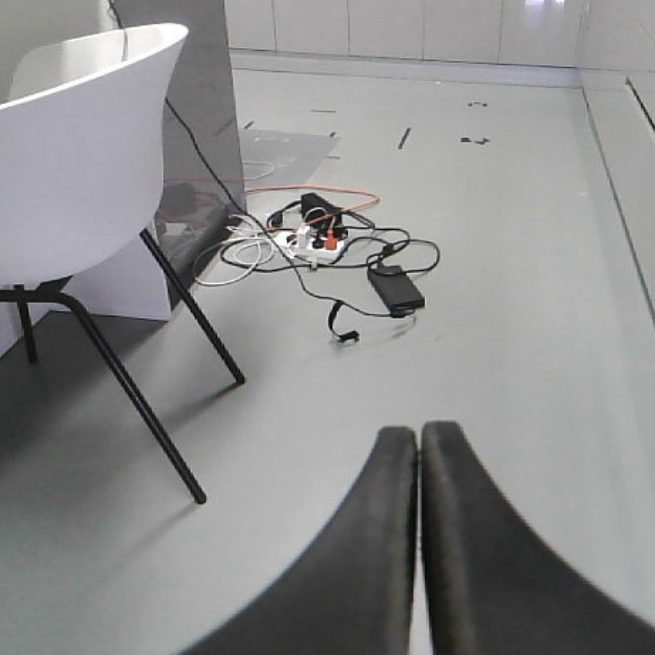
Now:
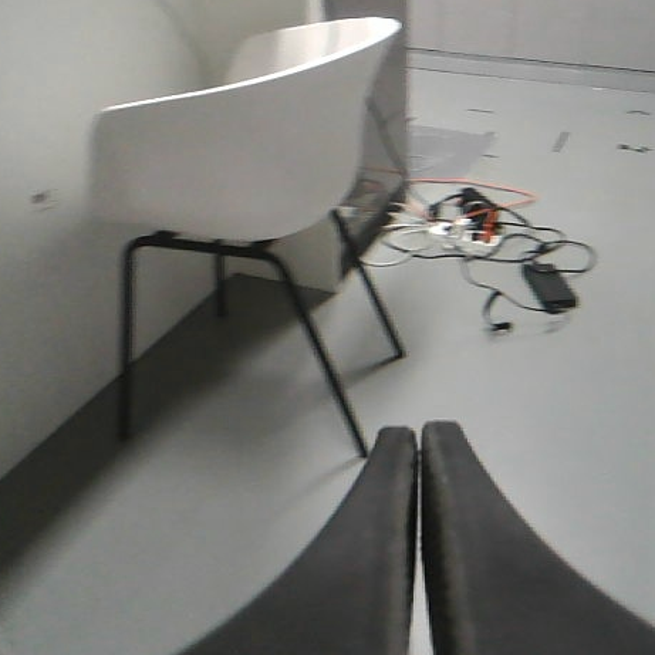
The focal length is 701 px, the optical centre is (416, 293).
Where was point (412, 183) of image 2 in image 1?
[253, 193]
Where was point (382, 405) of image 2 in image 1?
[223, 439]
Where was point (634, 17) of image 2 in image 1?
[465, 10]
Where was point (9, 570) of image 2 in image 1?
out of view
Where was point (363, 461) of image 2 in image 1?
[199, 507]
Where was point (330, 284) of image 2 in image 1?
[162, 311]
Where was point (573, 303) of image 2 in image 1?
[420, 303]
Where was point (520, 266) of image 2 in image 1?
[366, 270]
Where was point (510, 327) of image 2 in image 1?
[357, 336]
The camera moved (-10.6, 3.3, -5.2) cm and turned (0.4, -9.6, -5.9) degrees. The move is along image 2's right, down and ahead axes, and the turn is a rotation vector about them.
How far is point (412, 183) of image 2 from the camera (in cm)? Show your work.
Same point in image 1: (253, 193)
Lens distortion: small
Without the rotation = (253, 193) rotated by (-0.4, 9.6, 5.9) degrees = (384, 190)
Disparity in x = 384 − 412 = -28 px
Pixels from centre = 384 − 416 = -32 px
Depth = (focal length × move right − pixels from centre × move ahead) / disparity = (701 × (-10.6) − (-32) × (-5.2)) / (-28) = (-7430.6 − 166.4) / (-28) = -7597 / (-28) = 271.3 cm
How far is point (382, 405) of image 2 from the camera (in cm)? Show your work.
Same point in image 1: (223, 439)
Lens distortion: small
Without the rotation = (223, 439) rotated by (-0.4, 9.6, 5.9) degrees = (331, 425)
Disparity in x = 331 − 382 = -51 px
Pixels from centre = 331 − 416 = -85 px
Depth = (focal length × move right − pixels from centre × move ahead) / disparity = (701 × (-10.6) − (-85) × (-5.2)) / (-51) = (-7430.6 − 442) / (-51) = -7872.6 / (-51) = 154.4 cm
